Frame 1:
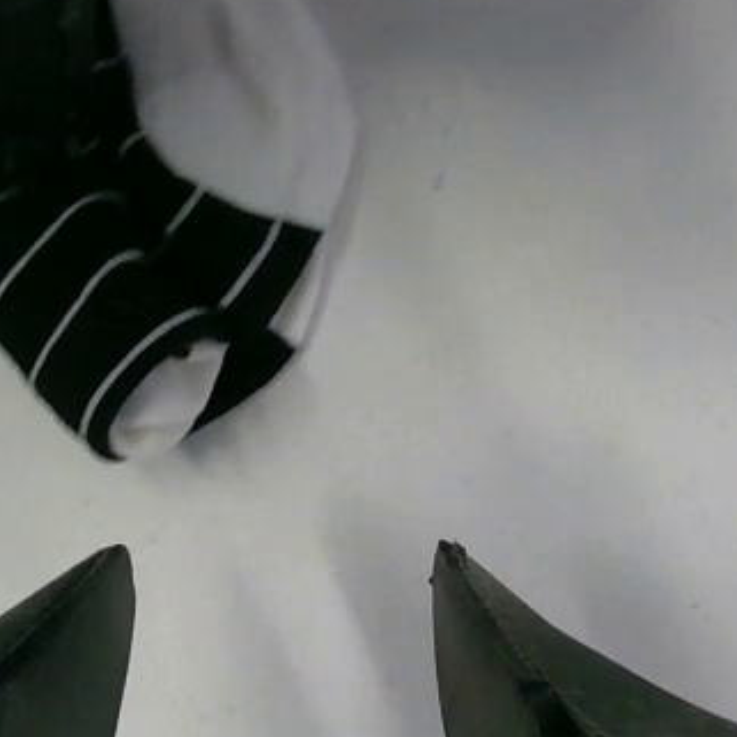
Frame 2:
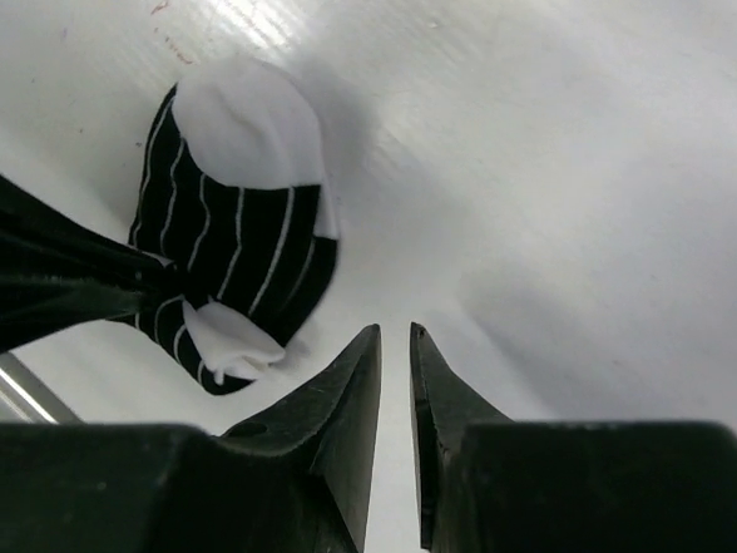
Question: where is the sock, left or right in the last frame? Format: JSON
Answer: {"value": "left"}

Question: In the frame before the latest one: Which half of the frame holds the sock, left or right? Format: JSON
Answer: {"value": "left"}

